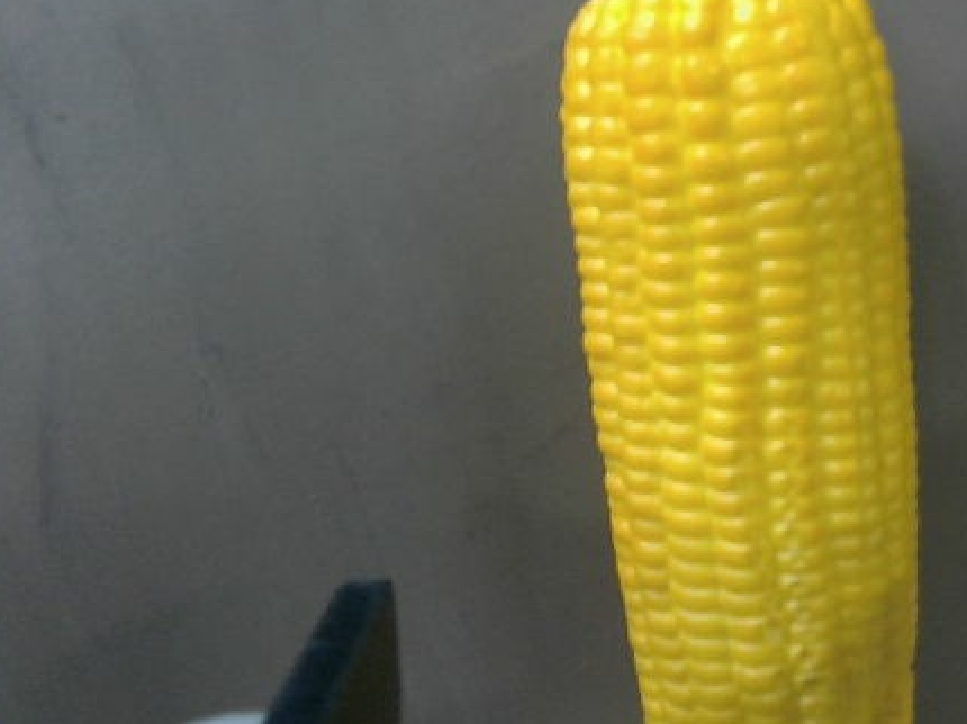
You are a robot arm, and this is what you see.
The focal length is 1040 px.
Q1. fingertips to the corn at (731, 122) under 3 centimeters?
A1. Nope.

